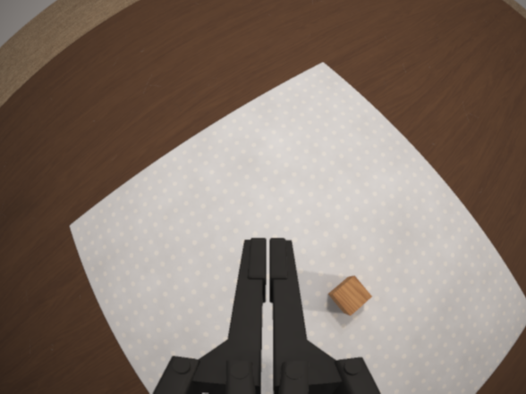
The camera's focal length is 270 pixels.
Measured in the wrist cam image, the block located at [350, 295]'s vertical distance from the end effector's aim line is 4.1 inches down.
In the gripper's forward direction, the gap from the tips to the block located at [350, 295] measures 1.9 inches.
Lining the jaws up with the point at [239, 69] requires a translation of 1.5 inches to the left and 1.3 inches up.
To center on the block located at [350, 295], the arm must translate right.
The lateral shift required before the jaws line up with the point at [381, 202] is 4.4 inches to the right.
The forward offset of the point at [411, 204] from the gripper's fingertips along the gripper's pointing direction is 5.0 inches.
